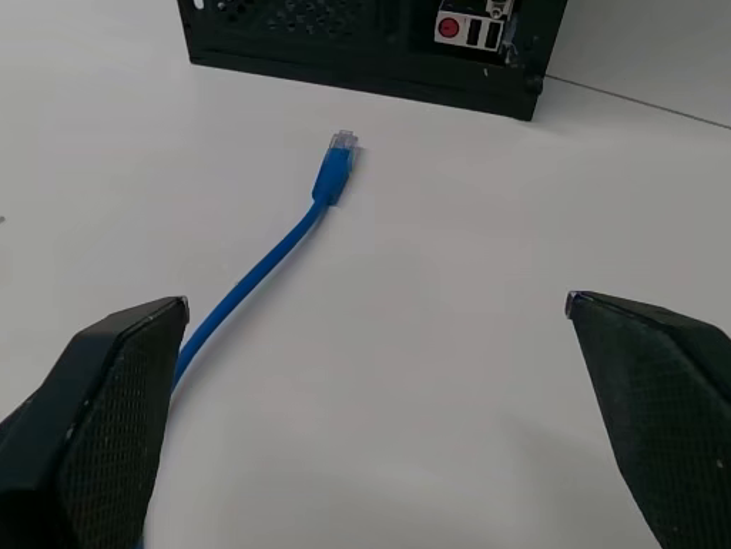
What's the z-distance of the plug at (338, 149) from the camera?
The depth at the plug at (338, 149) is 25.1 cm.

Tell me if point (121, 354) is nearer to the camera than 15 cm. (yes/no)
Yes

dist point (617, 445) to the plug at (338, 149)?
The real-world distance between point (617, 445) and the plug at (338, 149) is approximately 18.7 cm.

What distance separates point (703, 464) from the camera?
From the lens, point (703, 464) is about 7.1 cm away.

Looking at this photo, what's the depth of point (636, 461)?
From where the picture was taken, point (636, 461) is about 8.6 cm away.

